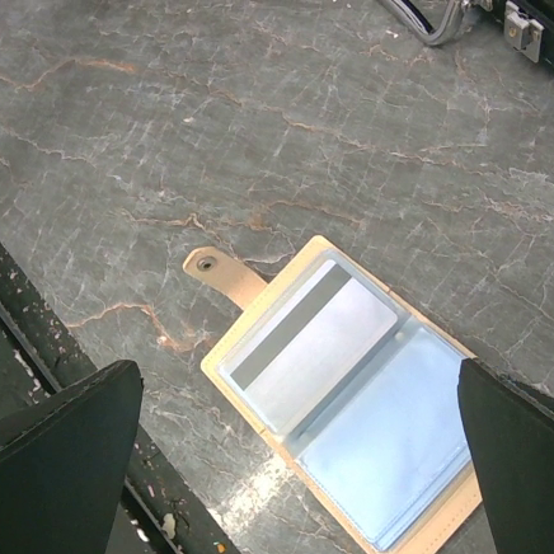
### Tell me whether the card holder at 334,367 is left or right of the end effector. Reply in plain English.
In this image, the card holder at 334,367 sits on the gripper's right.

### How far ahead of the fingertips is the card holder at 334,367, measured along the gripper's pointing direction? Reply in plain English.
Projected onto the approach axis, the distance from the fingertips to the card holder at 334,367 comes to 7.4 centimetres.

